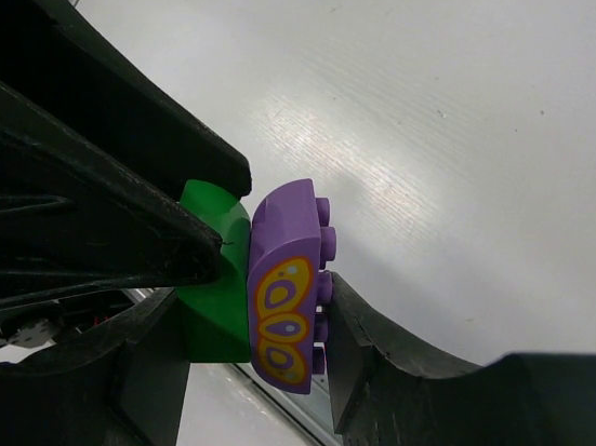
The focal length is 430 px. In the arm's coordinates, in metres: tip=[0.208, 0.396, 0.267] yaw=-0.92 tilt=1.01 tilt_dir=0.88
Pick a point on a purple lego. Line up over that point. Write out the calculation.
Purple lego: at (293, 238)
Going straight down, the gripper lands at: (258, 281)
Gap right in the picture ≈ 0.024 m
Gap up in the picture ≈ 0.012 m
Picture right, in the arm's axes = (cos(yaw), sin(yaw)) = (cos(-0.92), sin(-0.92)) = (0.606, -0.796)
Picture up, in the arm's axes = (-sin(yaw), cos(yaw)) = (0.796, 0.606)
Move = gap right × picture right + gap up × picture up = 0.024 × (0.606, -0.796) + 0.012 × (0.796, 0.606) = (0.024, -0.012) m
Target = tip + move = (0.208, 0.396) + (0.024, -0.012) = (0.232, 0.384) m
Distance to move = √(0.024² + (-0.012)²) = 0.027 m
Lined up before the move (within 0.02 m)? 0.027 ≥ 0.02, so no
